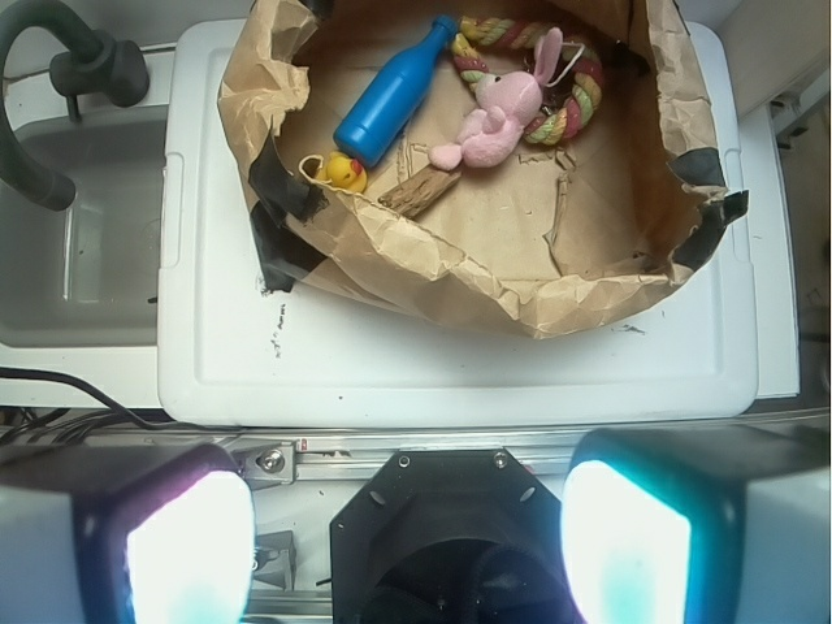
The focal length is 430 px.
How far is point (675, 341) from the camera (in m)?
0.283
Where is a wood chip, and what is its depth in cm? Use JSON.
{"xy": [417, 190], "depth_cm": 27.3}
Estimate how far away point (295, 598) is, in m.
0.270
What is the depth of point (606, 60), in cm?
28.0
